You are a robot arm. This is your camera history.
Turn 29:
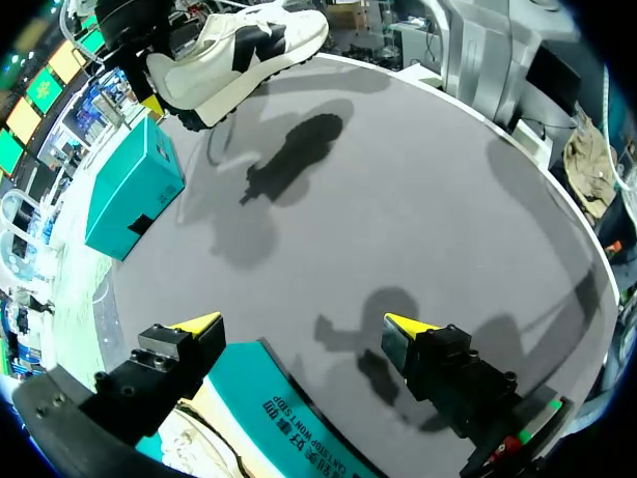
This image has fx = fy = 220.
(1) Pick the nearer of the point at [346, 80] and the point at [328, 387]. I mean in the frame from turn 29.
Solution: The point at [328, 387].
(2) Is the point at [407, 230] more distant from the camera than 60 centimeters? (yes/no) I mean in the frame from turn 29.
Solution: No.
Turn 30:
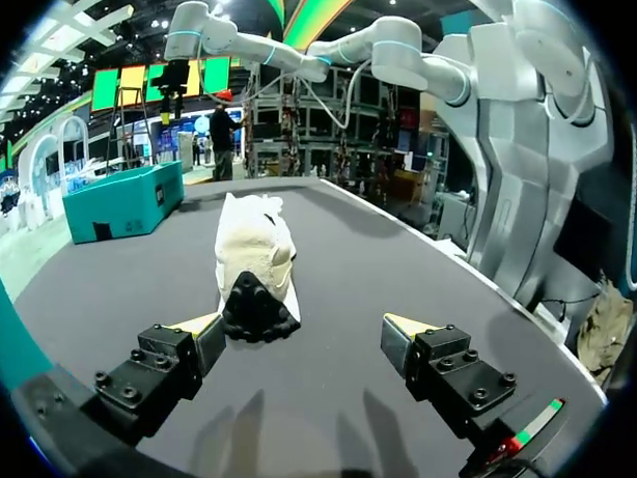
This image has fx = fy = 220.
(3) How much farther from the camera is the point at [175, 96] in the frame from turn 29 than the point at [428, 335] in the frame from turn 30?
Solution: 9.4 centimeters.
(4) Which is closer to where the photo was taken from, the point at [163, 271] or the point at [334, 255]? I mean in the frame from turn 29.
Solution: The point at [334, 255].
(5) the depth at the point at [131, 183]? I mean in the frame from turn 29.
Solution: Approx. 33.6 centimeters.
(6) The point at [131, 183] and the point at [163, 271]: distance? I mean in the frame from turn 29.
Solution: Approx. 20.8 centimeters.
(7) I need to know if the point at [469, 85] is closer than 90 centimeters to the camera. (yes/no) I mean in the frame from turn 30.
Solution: Yes.
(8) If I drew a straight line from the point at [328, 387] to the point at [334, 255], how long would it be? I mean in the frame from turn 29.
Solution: Approx. 18.5 centimeters.
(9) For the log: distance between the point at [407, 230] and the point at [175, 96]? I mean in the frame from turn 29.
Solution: Approx. 34.9 centimeters.
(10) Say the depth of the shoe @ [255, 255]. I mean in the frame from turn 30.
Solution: Approx. 17.5 centimeters.
